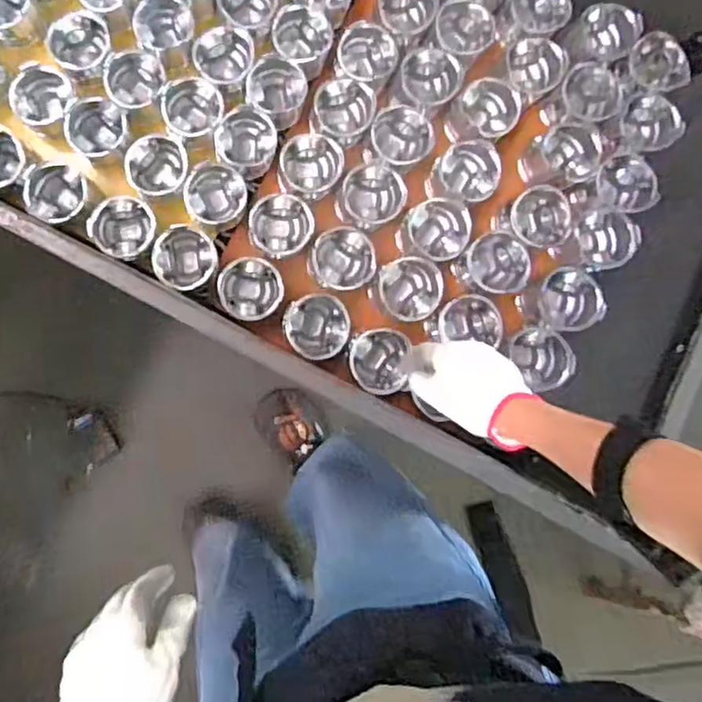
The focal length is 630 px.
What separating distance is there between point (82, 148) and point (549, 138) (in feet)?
2.231

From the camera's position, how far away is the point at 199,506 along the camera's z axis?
1.287m

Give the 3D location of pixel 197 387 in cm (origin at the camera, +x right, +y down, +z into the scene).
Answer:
(-31.2, 6.8, 126.7)

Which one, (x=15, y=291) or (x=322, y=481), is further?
(x=15, y=291)

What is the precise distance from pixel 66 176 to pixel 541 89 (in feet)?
2.374

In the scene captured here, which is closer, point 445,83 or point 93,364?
point 445,83

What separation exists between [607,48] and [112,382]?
1.058 metres

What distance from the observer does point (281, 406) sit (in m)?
1.273

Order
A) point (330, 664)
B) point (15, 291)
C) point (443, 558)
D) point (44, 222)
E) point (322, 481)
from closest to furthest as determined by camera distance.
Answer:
point (330, 664), point (443, 558), point (44, 222), point (322, 481), point (15, 291)

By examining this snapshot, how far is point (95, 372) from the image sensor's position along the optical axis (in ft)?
4.048

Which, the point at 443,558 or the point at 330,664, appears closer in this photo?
the point at 330,664

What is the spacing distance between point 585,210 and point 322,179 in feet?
1.320

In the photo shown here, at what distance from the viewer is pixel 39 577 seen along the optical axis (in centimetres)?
128.2

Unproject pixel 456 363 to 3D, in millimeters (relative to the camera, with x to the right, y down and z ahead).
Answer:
(97, 7, 635)

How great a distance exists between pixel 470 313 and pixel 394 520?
35.4 cm

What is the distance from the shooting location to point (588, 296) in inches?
37.78

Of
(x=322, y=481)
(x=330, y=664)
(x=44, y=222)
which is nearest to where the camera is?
(x=330, y=664)

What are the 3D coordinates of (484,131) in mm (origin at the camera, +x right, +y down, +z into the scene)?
(191, -321, 906)

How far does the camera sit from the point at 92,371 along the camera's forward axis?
123.5 cm

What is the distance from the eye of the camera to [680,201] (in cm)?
91.0

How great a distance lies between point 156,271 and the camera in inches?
33.08

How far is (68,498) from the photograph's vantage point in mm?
1271

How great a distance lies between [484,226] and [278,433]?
562 millimetres
